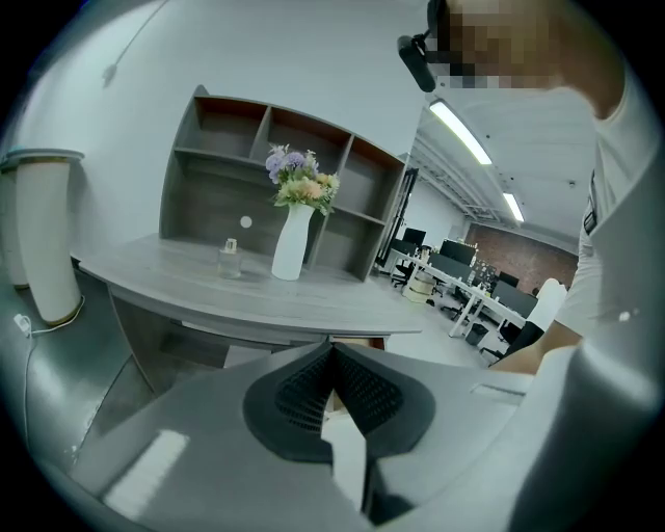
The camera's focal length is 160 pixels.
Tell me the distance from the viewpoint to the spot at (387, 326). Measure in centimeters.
Approximately 38.8 cm.
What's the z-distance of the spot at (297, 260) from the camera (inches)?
Approximately 18.8 in.
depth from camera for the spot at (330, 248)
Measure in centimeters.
Approximately 72.3 cm.
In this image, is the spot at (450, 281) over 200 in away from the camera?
Nope.
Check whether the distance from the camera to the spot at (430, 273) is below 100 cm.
Nope.
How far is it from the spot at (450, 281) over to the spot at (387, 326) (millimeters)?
Approximately 2331 mm.
